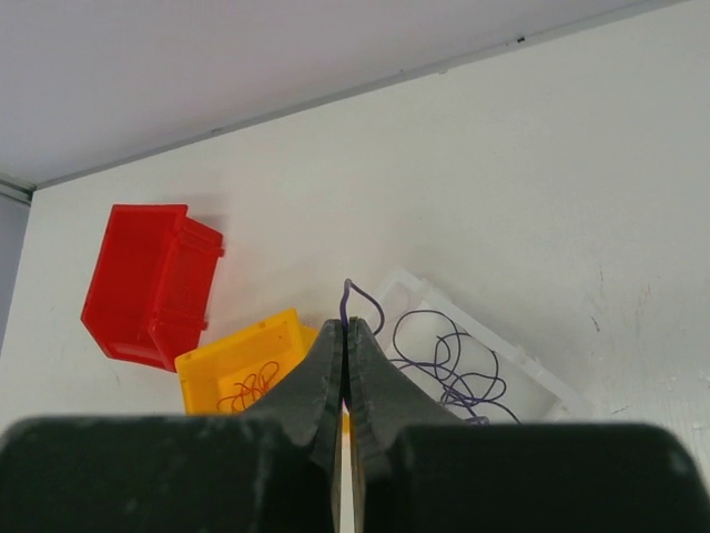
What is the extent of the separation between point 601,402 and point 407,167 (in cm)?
28.7

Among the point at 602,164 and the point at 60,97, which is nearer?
the point at 602,164

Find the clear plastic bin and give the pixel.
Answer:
[501, 342]

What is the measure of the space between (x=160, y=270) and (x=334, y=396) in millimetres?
584

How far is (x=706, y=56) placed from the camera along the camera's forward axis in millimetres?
418

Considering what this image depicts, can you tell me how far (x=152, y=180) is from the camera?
67.6 centimetres

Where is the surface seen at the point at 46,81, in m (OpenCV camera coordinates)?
(-0.368, -0.220, 0.563)

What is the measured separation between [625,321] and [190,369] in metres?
0.40

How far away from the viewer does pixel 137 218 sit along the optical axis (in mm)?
557

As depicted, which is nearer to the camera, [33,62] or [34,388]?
[33,62]

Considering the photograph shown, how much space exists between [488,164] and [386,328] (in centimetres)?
19.1

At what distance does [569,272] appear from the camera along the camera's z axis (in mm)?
414

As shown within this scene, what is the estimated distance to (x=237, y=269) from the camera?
565 mm

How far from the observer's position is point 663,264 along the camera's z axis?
1.268 feet

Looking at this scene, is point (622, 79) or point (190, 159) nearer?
point (622, 79)

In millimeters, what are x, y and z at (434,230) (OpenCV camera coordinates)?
(79, -36, 477)

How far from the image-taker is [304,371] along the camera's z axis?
9.9 cm

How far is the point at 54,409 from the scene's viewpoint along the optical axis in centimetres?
63.2
